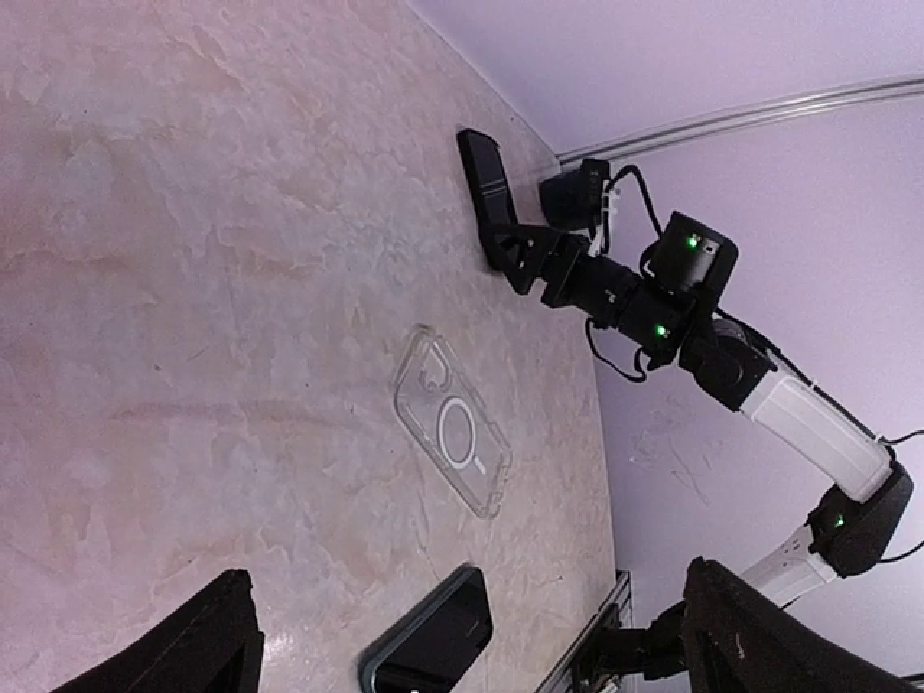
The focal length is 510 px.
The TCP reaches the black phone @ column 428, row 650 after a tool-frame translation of 2.4 centimetres to the left, 22.3 centimetres down and 11.6 centimetres forward.
